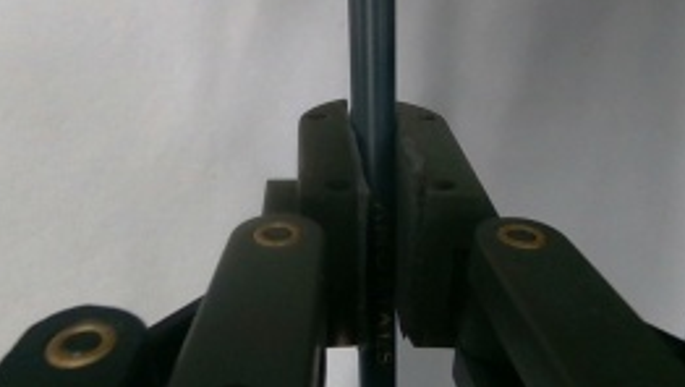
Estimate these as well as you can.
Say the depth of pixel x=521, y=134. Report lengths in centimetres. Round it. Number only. 18
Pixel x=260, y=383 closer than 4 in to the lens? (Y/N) Y.
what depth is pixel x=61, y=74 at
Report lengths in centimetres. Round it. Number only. 18
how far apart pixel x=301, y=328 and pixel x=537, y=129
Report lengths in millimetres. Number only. 138
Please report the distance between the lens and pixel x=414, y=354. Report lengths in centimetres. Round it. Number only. 16
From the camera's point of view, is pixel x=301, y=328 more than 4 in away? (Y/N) N.
